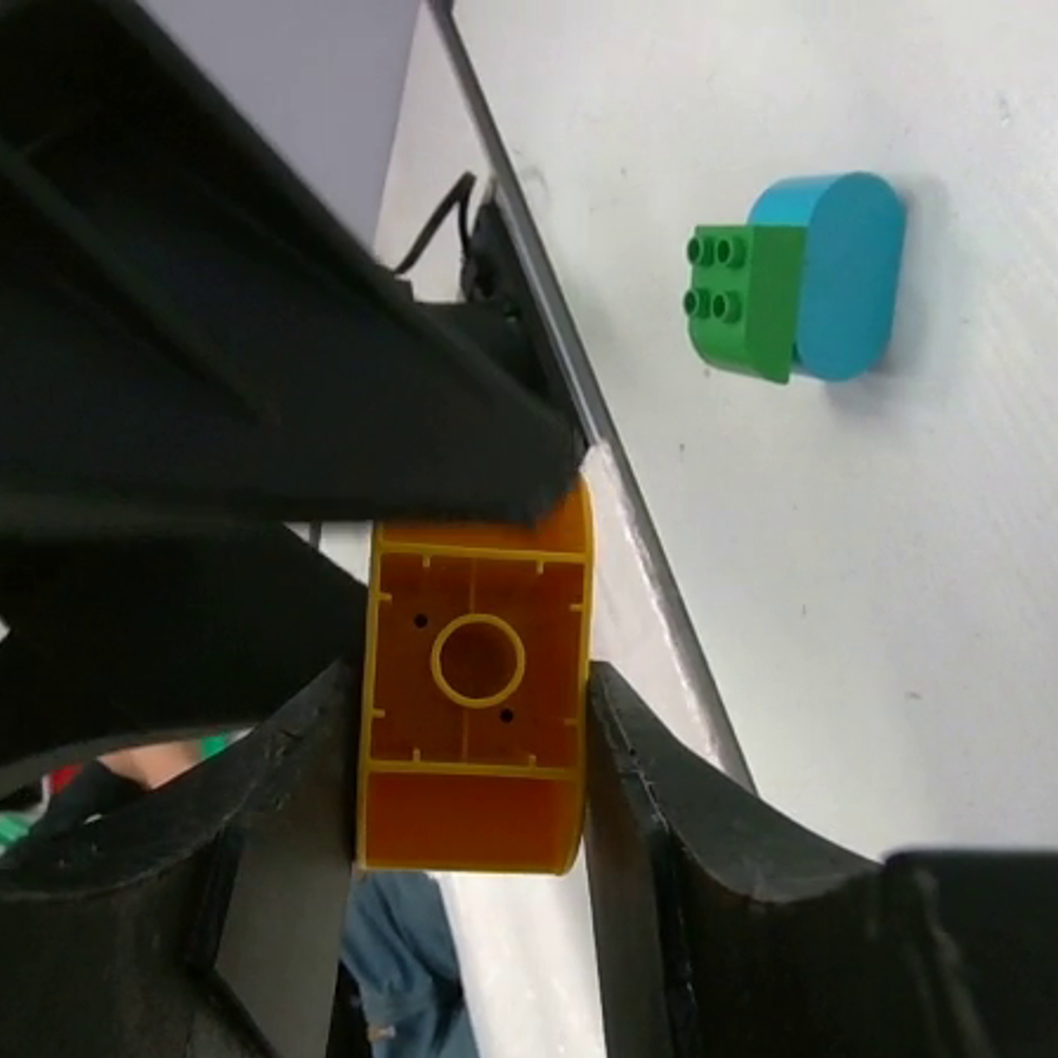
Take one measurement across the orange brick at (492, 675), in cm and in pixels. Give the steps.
True span ~ 3.1 cm
Edges: (363, 671), (585, 679)
Apparent span = sqrt((585 - 363)**2 + (679 - 671)**2) = 222 px
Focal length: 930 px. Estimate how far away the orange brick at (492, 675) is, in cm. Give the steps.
Distance from the camera = focal length * true span / apparent span = 930 * 3.1 / 222 = 13.0 cm
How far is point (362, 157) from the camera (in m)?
0.780
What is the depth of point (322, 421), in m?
0.102
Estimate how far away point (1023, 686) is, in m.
0.266
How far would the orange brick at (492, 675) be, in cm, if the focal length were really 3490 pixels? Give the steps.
Distance from the camera = focal length * true span / apparent span = 3490 * 3.1 / 222 = 48.7 cm
